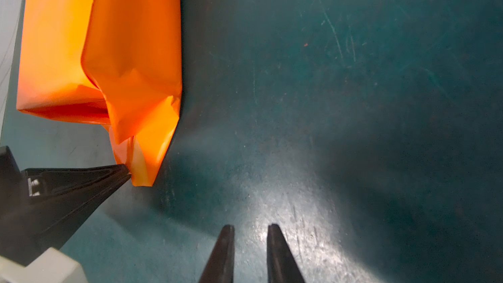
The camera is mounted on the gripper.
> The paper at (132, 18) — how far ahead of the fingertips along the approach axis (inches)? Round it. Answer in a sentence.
Counting only the direction the gripper points, the paper at (132, 18) is ahead of the jaw tips by 4 in.
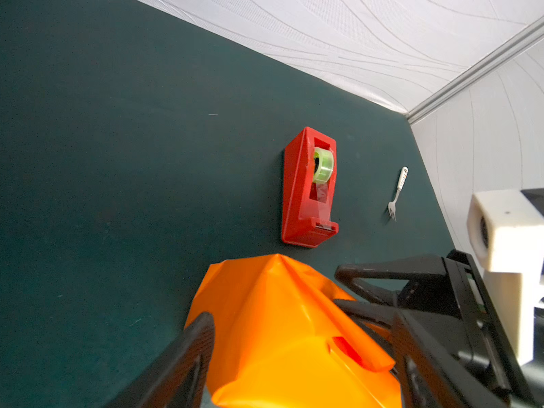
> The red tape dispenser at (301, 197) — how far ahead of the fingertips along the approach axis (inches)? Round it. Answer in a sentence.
Counting only the direction the gripper points, the red tape dispenser at (301, 197) is ahead of the jaw tips by 8 in.
